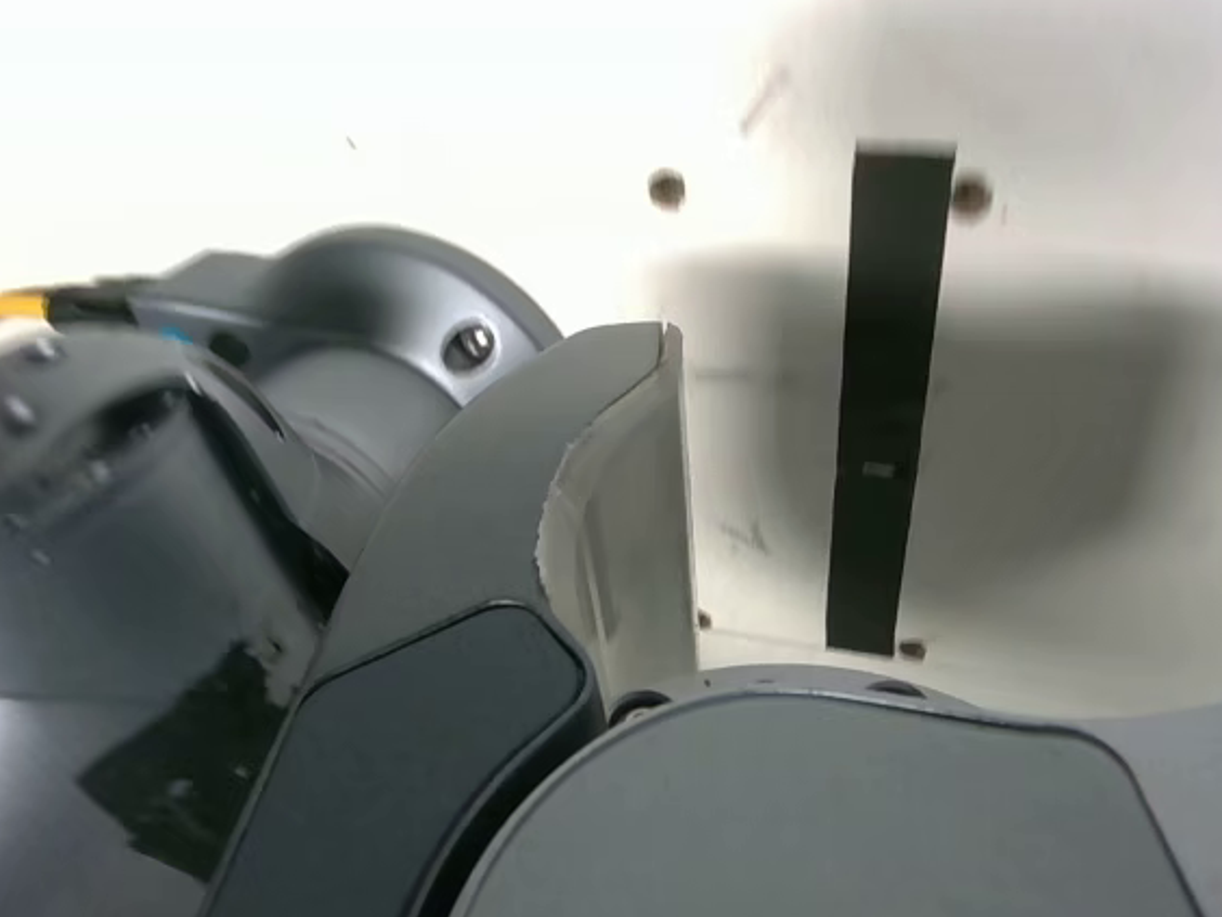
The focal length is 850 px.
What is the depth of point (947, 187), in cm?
17.4
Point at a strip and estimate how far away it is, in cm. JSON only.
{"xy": [902, 191], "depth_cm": 17.7}
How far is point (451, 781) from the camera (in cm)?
6.2
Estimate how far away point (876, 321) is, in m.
0.194
